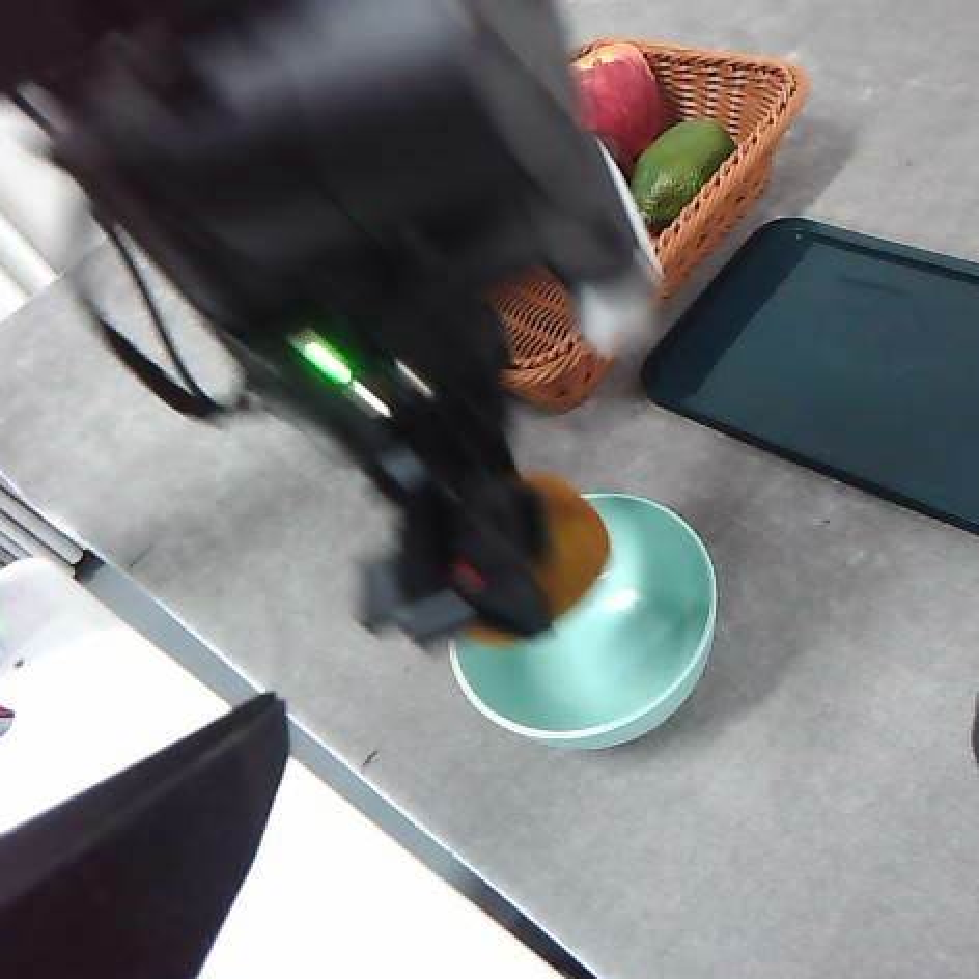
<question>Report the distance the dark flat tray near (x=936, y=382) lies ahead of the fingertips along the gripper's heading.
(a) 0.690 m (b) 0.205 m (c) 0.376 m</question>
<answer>(c) 0.376 m</answer>
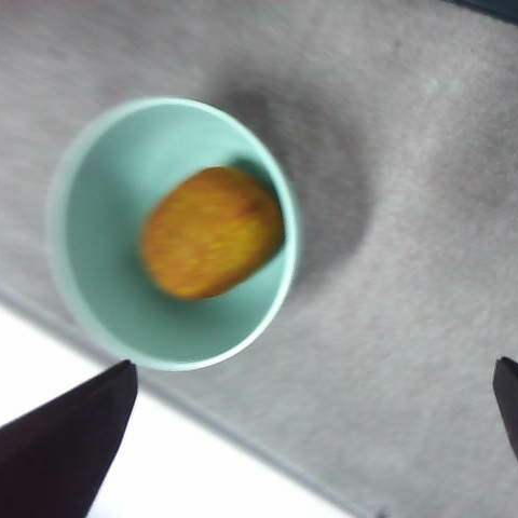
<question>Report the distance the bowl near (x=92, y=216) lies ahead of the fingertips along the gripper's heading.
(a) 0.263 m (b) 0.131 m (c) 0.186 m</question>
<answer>(b) 0.131 m</answer>
